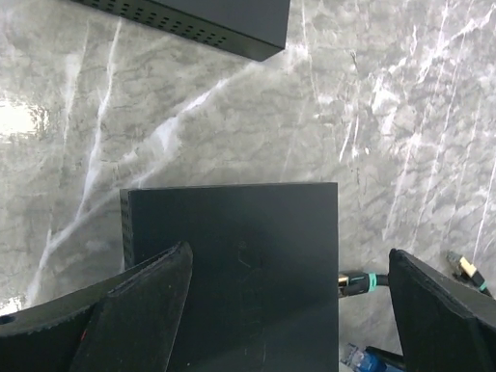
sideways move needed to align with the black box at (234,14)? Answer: 0.024 m left
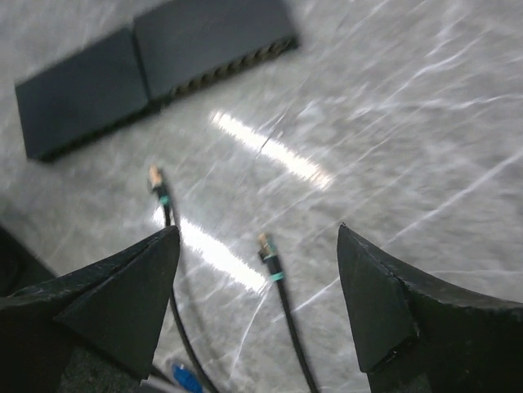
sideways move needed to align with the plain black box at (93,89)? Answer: 0.184 m left
